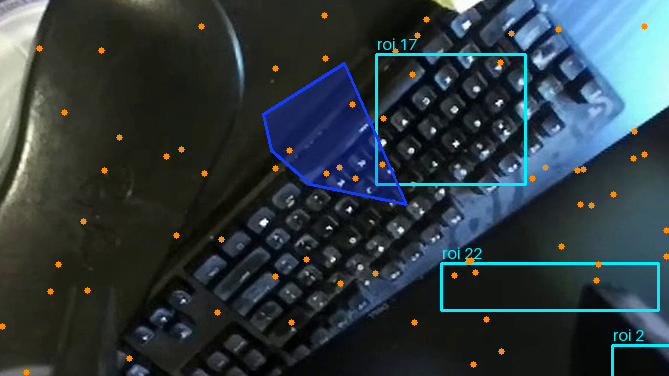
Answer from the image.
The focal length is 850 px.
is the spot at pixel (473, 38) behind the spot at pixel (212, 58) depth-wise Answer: yes
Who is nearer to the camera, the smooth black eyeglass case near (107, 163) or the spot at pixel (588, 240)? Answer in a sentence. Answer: The smooth black eyeglass case near (107, 163) is in front.
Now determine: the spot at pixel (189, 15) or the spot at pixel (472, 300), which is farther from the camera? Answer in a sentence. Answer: The spot at pixel (472, 300) sits farther back.
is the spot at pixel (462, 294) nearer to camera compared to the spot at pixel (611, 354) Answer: no
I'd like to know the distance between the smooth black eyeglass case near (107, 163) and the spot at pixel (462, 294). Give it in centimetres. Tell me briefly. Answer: Somewhere around 31 centimetres.
